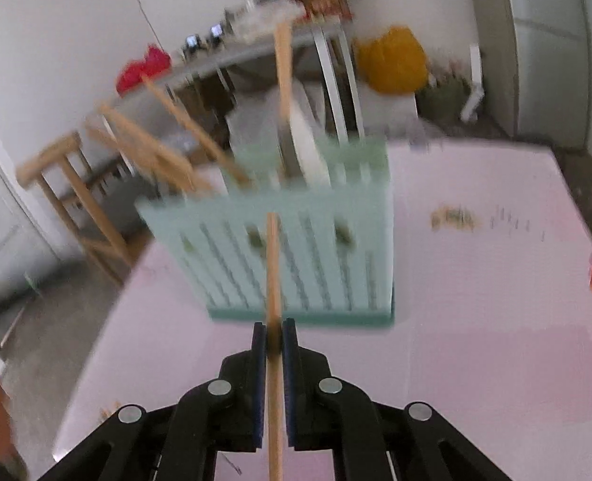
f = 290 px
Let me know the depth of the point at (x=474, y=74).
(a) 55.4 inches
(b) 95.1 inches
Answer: (a) 55.4 inches
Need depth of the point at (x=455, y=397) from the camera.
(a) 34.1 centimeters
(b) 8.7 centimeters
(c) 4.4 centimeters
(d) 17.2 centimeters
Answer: (d) 17.2 centimeters
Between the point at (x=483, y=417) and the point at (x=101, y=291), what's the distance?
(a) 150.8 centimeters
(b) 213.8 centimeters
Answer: (a) 150.8 centimeters
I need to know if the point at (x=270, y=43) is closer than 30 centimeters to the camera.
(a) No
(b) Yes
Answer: (a) No
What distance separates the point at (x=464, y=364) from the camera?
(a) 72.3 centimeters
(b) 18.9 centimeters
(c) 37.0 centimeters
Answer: (b) 18.9 centimeters
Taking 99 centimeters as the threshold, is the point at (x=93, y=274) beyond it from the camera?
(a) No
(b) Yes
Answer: (b) Yes
